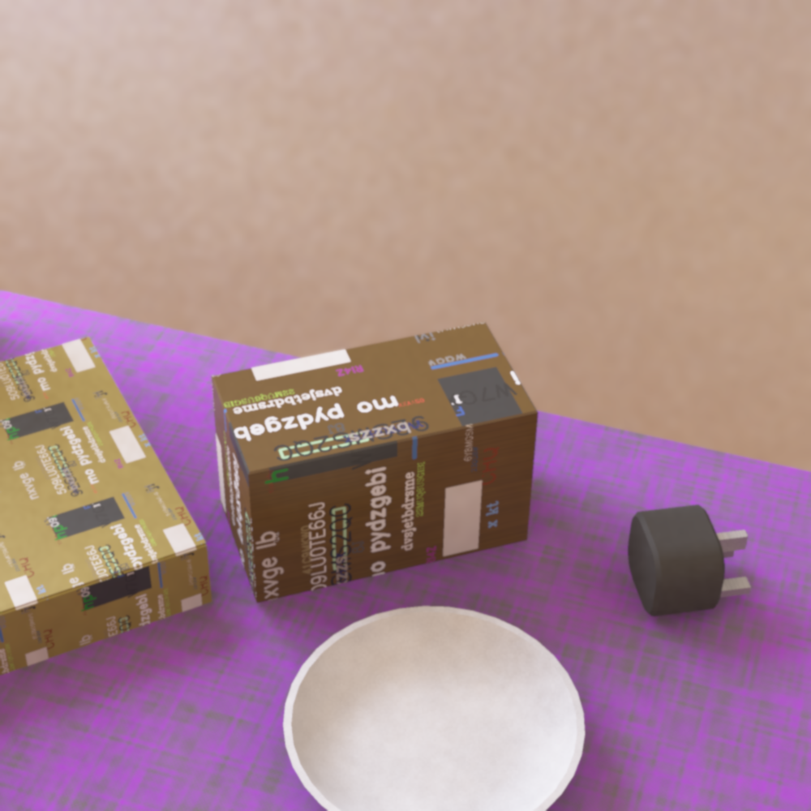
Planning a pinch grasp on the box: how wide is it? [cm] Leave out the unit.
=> 9.9
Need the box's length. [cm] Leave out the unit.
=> 14.6
